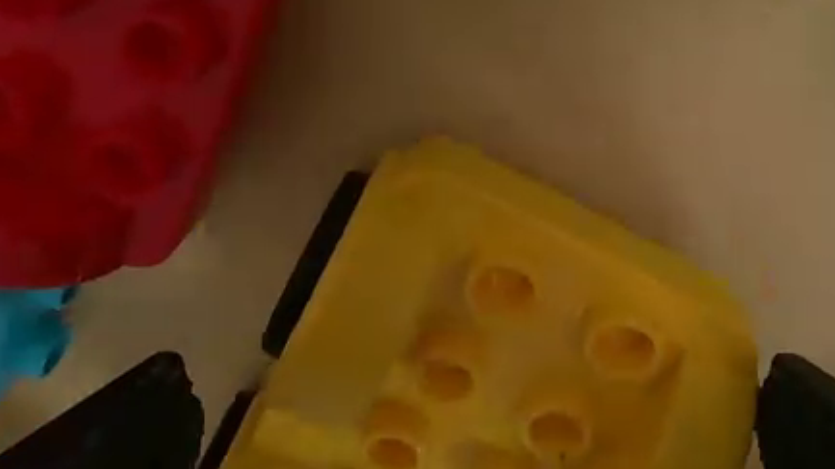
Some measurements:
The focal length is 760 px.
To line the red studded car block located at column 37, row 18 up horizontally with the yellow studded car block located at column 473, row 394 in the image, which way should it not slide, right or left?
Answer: left
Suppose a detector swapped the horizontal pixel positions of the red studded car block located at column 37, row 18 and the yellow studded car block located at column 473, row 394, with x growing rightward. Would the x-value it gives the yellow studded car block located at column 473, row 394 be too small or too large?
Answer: too small
